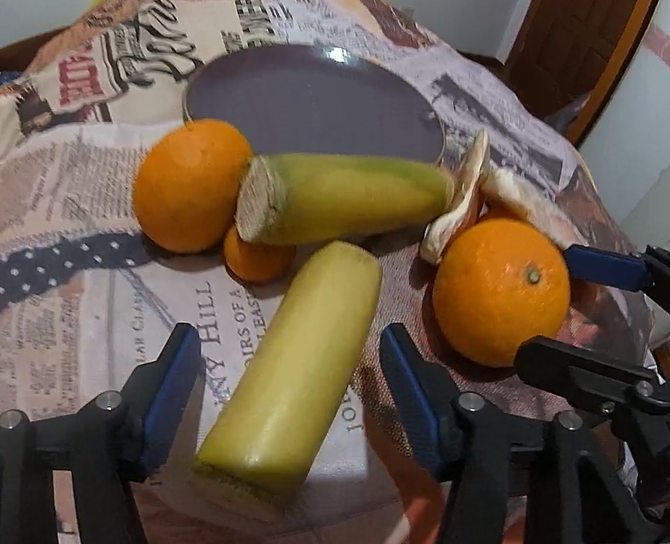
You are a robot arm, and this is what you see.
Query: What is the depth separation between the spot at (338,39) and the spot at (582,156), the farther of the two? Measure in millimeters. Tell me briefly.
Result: 755 mm behind.
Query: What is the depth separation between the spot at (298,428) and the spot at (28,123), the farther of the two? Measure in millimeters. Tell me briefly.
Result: 73 mm behind.
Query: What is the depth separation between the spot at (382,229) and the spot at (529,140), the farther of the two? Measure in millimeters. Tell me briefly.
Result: 184 mm behind.
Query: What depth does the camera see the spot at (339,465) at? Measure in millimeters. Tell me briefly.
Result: 120 mm from the camera.
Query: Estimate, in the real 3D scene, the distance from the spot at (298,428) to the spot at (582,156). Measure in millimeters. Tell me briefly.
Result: About 1515 mm apart.
